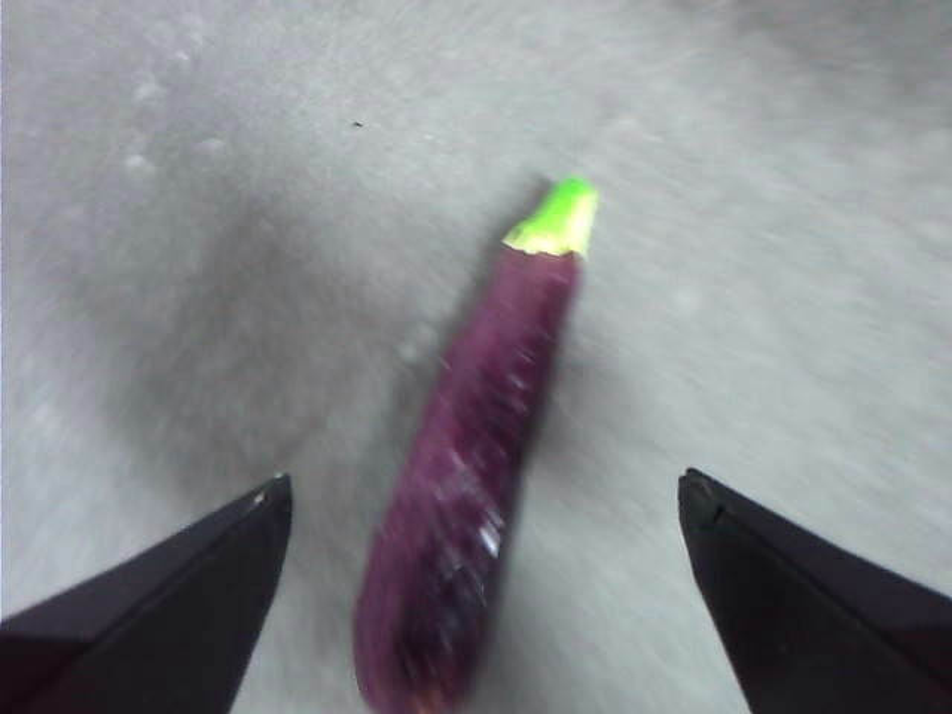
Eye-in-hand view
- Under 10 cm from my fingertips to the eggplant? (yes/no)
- yes
